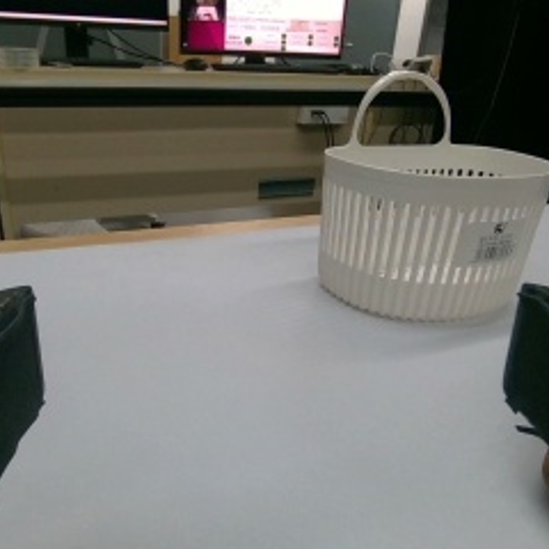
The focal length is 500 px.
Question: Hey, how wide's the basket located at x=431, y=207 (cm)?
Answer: 14.4 centimetres.

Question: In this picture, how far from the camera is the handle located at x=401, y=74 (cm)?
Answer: 37.6 centimetres.

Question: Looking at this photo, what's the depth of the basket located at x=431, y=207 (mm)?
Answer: 303 millimetres.

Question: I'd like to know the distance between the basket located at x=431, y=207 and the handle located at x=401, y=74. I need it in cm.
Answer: 13.3 centimetres.

